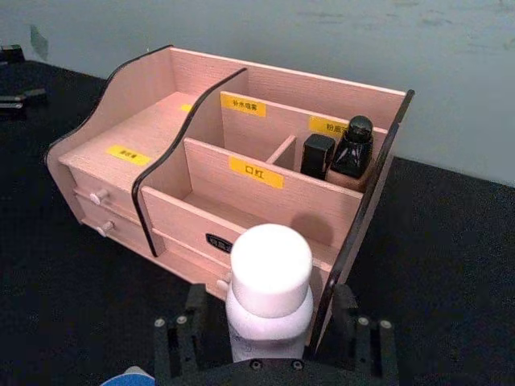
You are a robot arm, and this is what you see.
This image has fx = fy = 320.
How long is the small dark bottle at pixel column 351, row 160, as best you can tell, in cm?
4.2 cm
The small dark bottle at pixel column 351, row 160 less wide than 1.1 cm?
no
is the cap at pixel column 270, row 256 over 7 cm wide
no
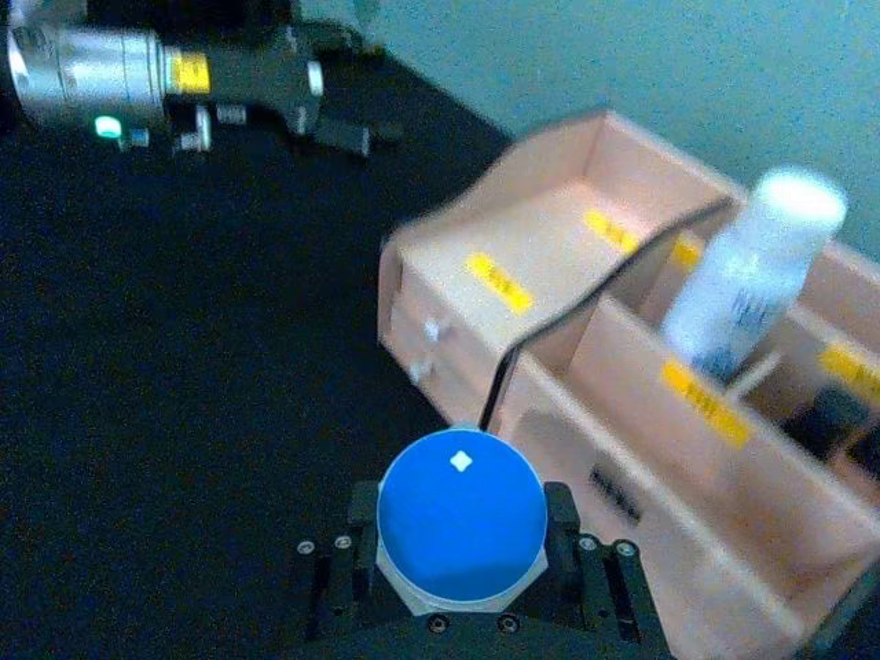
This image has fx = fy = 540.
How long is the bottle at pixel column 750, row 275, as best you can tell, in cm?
9.8 cm
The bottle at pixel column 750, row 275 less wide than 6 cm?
yes
